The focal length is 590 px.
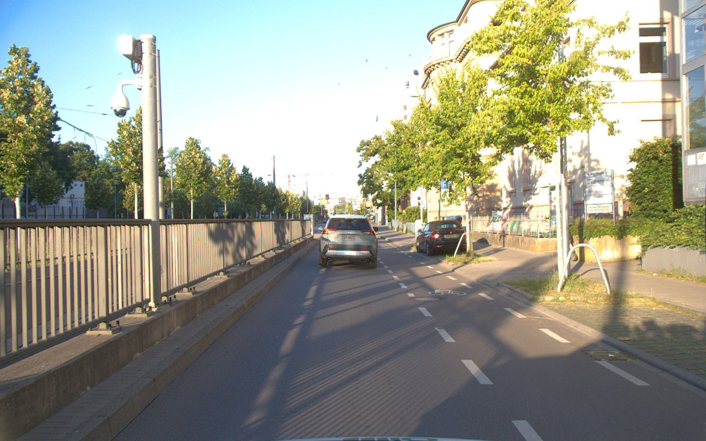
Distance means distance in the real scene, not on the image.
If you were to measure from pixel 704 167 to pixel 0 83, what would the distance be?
60.5ft

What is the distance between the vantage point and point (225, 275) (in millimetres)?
10668

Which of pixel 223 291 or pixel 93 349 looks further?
pixel 223 291

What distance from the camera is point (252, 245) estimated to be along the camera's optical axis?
1409 centimetres

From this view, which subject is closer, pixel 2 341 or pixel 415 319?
pixel 2 341

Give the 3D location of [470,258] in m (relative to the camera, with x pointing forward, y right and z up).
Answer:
(20.68, 3.89, -1.38)

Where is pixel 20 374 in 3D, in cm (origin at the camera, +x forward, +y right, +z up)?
(399, -228, -101)

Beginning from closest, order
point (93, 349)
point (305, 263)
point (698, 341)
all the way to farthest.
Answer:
point (93, 349)
point (698, 341)
point (305, 263)

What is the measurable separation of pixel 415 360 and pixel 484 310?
3.77 meters

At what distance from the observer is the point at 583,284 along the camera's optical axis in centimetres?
1186

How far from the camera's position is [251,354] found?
6.68 metres

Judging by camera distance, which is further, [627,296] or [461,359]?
[627,296]

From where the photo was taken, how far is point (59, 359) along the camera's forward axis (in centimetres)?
440

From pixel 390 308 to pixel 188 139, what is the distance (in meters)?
29.7

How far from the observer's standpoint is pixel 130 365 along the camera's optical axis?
215 inches

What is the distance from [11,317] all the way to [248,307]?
6018 mm

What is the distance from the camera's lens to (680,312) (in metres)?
9.18

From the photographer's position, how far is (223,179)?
46562 mm

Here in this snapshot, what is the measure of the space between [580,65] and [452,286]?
5.26 m

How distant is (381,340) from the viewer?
24.5ft

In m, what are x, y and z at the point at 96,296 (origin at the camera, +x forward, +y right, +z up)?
(5.26, -2.32, -0.67)

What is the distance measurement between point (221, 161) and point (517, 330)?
40933 mm

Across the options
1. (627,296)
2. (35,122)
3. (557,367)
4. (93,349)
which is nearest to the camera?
(93,349)
